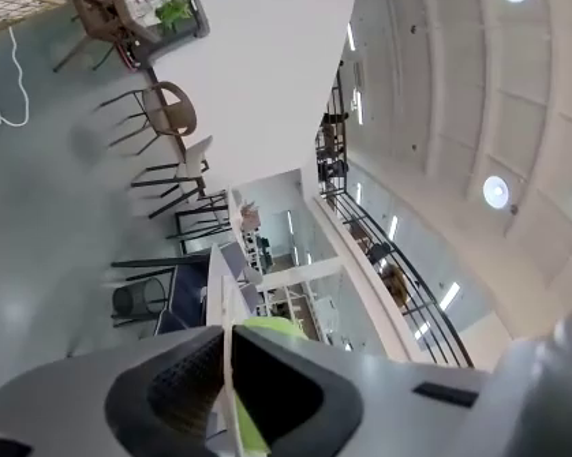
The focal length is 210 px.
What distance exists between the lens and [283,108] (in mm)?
2991

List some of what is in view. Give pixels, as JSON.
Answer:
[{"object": "vegetable", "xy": [269, 329]}, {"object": "dish", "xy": [230, 341]}]

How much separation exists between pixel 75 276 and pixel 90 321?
0.27 meters

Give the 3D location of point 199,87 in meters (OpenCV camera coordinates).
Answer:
(-1.092, -2.004, 2.392)

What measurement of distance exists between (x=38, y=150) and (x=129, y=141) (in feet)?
3.56

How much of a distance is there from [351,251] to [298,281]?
4.052 feet

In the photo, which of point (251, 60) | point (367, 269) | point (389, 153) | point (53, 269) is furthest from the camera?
point (389, 153)

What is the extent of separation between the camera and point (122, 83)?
148.3 centimetres

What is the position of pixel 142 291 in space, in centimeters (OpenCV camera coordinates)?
(-83.9, 39.3, 101.5)

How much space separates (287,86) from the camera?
2.79m

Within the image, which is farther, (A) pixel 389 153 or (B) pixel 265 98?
(A) pixel 389 153

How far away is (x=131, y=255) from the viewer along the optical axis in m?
1.27

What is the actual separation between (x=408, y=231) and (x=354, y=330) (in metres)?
3.84

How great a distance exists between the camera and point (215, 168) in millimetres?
3285

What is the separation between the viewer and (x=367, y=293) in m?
3.61

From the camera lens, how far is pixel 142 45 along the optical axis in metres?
1.46

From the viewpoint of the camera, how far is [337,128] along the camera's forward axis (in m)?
5.26

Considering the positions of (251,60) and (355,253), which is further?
(355,253)
